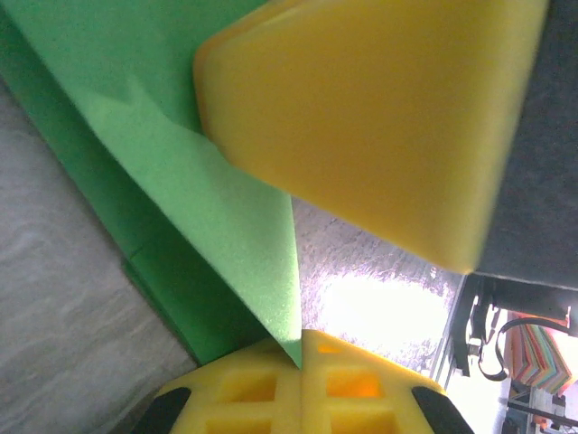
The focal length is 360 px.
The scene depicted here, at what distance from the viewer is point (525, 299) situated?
1.028ft

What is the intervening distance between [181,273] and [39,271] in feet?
0.08

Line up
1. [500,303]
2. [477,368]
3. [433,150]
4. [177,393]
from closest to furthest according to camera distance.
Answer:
[433,150]
[177,393]
[477,368]
[500,303]

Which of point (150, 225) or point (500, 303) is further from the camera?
point (500, 303)

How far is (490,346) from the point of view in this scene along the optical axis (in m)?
0.31

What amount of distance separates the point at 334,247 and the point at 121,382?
76mm

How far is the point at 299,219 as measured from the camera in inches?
4.07

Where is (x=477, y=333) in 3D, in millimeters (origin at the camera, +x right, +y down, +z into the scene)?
(163, 102, 311)

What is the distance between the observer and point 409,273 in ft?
0.61

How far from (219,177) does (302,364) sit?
40mm

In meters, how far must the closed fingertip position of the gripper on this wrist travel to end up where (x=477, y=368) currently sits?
0.28

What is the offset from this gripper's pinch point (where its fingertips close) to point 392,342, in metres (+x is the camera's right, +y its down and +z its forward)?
(0.047, 0.026, 0.079)

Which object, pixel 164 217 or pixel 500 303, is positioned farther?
pixel 500 303

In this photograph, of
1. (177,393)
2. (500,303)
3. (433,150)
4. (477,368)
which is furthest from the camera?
(500,303)

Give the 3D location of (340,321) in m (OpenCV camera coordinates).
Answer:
(0.017, 0.038, 0.128)

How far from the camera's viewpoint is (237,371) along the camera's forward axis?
0.231ft

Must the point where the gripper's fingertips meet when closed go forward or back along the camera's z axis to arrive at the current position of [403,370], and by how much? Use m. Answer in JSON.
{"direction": "back", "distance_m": 0.024}

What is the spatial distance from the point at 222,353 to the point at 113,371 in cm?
2.3

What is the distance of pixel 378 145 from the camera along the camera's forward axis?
0.130ft

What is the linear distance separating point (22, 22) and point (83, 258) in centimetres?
3.4

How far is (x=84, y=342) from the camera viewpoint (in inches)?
2.27

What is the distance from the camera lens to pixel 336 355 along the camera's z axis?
0.07 metres

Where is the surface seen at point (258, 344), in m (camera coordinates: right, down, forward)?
(-0.008, 0.029, 0.081)

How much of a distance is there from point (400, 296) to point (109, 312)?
0.15 metres

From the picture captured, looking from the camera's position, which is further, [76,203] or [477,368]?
[477,368]

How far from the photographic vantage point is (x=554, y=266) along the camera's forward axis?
0.04m

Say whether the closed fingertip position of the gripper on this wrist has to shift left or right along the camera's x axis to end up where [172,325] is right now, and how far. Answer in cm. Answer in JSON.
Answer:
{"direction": "left", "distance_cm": 2.5}
